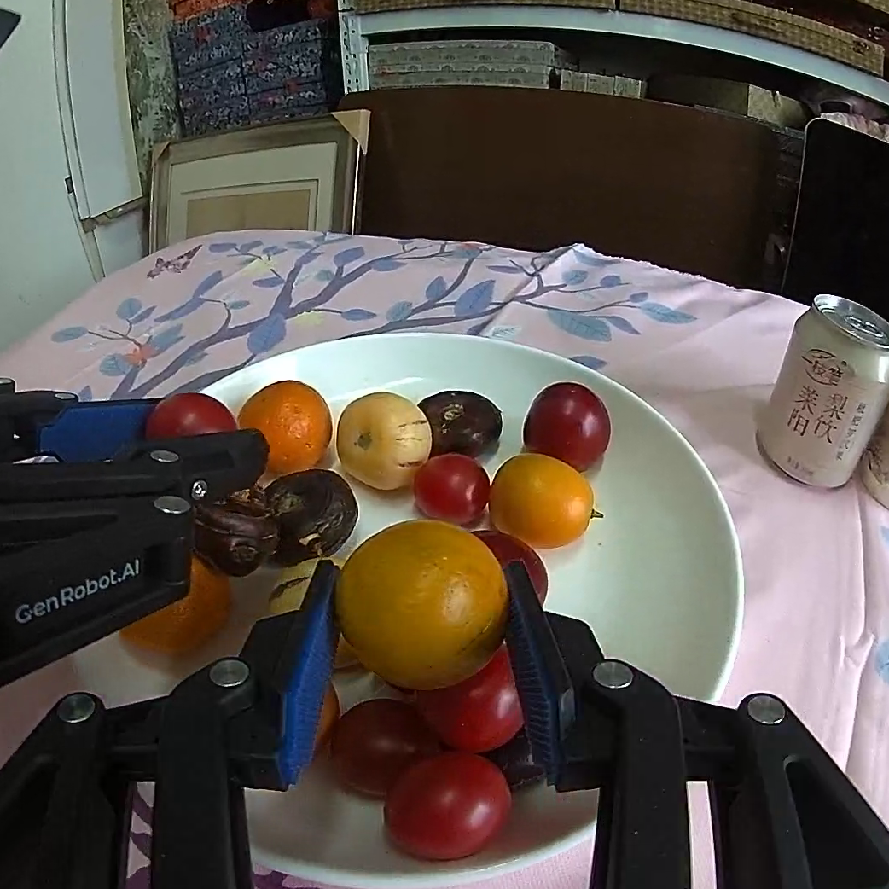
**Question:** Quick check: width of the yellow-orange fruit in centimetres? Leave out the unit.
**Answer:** 3.6

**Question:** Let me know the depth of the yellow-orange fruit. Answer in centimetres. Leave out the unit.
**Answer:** 10.0

